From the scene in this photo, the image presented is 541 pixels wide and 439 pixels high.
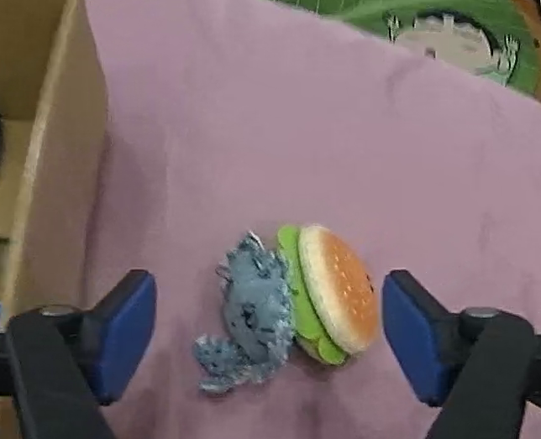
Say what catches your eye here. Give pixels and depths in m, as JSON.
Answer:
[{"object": "pink bedspread", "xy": [530, 213], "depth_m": 0.308}]

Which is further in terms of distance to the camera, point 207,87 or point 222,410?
point 207,87

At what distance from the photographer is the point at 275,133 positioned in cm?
31.0

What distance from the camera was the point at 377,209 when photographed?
0.981ft

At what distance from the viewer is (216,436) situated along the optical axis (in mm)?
244

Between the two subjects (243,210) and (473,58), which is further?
(473,58)

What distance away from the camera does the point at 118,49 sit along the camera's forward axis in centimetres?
31.9

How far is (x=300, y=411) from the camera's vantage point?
9.96 inches

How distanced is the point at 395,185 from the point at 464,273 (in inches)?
2.20

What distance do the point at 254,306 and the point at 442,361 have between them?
13.4 centimetres

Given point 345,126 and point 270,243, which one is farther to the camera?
point 345,126

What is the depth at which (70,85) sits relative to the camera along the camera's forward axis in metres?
0.22

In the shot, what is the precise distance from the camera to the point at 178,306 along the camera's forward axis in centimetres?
26.6

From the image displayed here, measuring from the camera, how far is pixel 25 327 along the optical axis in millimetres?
96

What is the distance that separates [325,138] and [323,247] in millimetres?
83

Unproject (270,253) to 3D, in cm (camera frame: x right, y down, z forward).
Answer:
(0.0, 1.3, 23.7)

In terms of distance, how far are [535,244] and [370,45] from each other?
0.14m

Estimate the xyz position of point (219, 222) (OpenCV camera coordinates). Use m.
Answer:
(-0.023, 0.001, 0.286)
